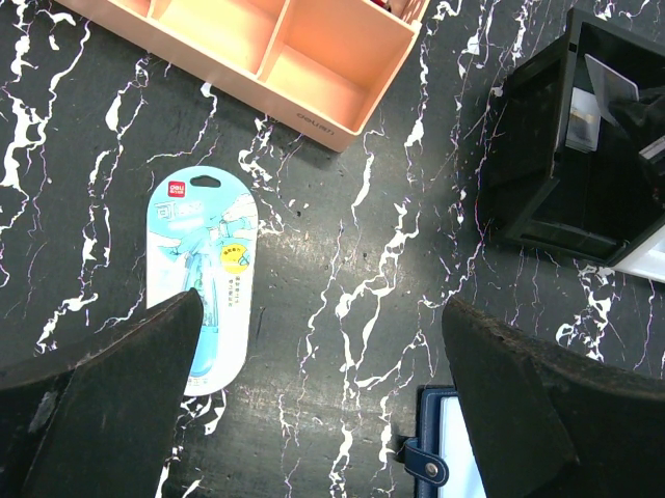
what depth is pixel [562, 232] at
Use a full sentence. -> Measured from the camera, pixel [562, 232] is 33.2 centimeters away.
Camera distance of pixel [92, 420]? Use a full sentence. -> From the lens, pixel [92, 420] is about 8.1 centimeters away.
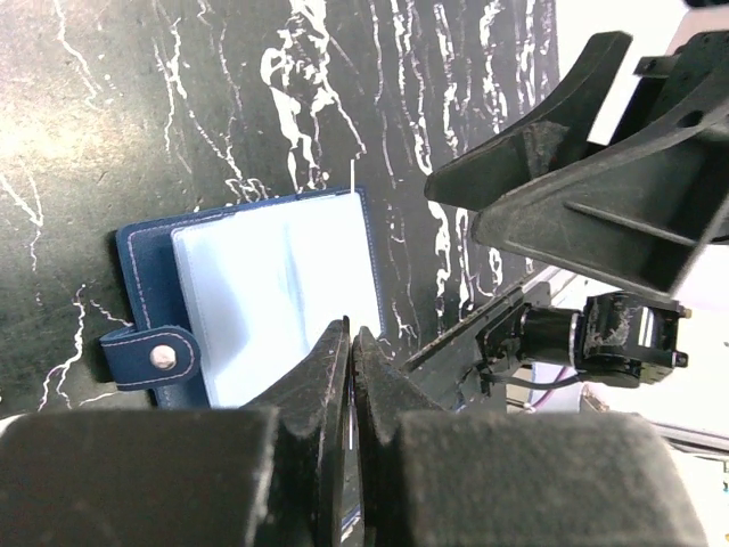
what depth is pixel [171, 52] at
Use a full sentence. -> Measured from the camera, pixel [171, 52] is 19.5 centimeters away.
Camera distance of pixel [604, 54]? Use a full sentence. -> From the lens, pixel [604, 54] is about 21.4 centimeters away.
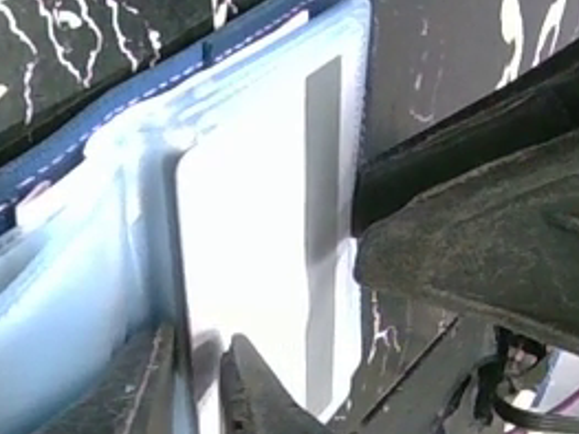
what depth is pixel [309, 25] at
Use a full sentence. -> Measured from the camera, pixel [309, 25] is 16.0 centimeters away.
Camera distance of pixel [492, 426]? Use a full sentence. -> From the lens, pixel [492, 426] is about 42.1 centimeters away.
